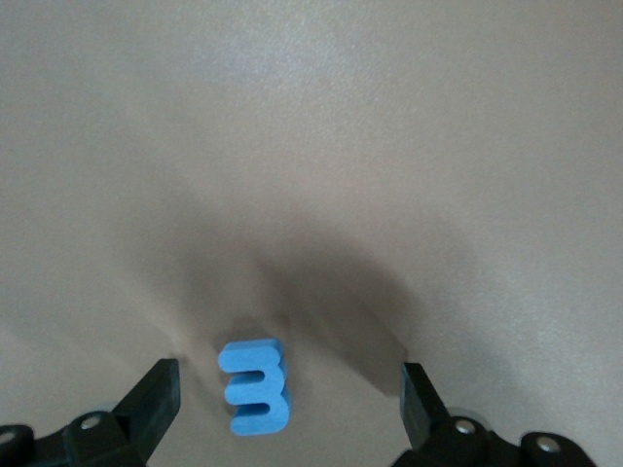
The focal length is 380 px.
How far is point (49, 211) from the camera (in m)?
0.143
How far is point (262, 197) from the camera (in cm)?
14.0
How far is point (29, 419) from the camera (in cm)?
15.9
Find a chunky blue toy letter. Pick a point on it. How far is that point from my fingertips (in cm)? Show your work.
Where the fingertips would meet: at (290, 380), depth ≈ 16.4 cm
Chunky blue toy letter: at (258, 391), depth ≈ 14.5 cm
Forward = object depth − fingertip depth = 14.5 − 16.4 = -1.9 cm
Right of the fingertips ≈ -1.1 cm
Down from the fingertips ≈ -0.3 cm
Distance = √(forward² + right² + down²) = √((-1.9)² + (-1.1)² + (-0.3)²) = 2.2 cm
